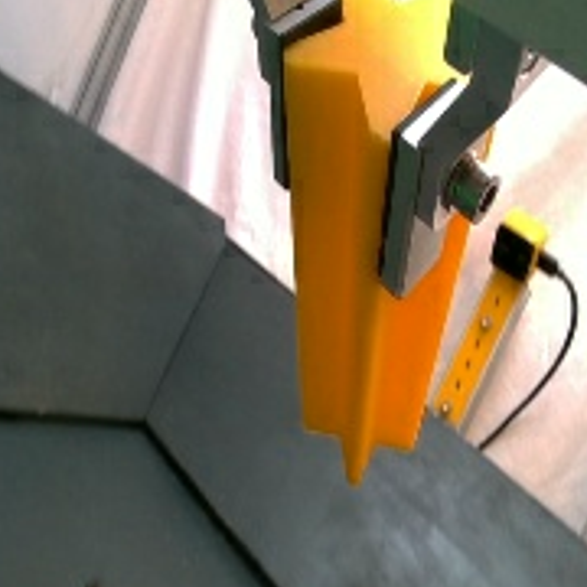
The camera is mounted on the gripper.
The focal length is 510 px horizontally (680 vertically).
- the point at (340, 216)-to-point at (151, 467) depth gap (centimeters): 31.4
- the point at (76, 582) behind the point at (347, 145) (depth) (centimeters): 17.3
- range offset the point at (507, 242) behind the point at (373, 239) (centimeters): 37.6
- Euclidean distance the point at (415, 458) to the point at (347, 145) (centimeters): 37.6
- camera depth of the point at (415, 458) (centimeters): 45.9
